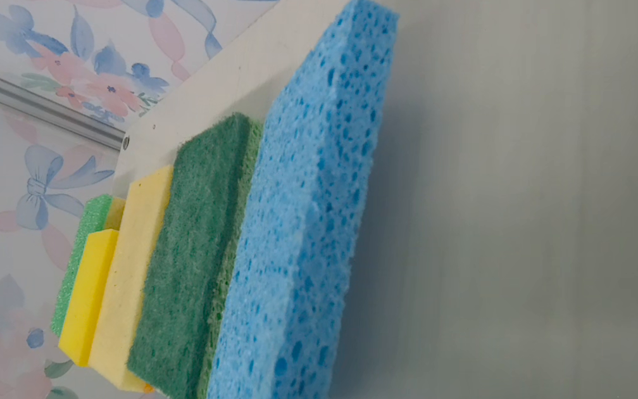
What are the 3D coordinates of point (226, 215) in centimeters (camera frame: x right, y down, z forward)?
(-4.0, 0.7, 17.5)

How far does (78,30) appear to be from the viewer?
1.816 feet

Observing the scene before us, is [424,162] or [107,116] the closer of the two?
[424,162]

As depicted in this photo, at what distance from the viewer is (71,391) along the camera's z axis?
664 mm

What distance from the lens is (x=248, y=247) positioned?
0.453ft

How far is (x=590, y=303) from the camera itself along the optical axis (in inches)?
3.44

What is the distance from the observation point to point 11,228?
65.4 cm

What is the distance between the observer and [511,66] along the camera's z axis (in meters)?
0.118

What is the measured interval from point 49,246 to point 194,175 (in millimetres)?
641

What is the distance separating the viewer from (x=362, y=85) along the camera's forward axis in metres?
0.113

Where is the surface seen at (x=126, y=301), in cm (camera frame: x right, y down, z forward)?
(-10.9, 5.4, 22.5)

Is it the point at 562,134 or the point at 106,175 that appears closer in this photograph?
the point at 562,134

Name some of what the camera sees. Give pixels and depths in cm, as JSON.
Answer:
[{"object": "scourer", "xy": [196, 259], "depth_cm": 17.9}, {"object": "blue sponge", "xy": [300, 246], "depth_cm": 9.9}]

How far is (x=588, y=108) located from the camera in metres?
0.100

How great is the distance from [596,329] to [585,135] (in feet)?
0.124

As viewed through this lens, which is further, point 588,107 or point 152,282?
point 152,282

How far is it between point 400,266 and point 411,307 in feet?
0.038

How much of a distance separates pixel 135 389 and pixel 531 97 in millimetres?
207
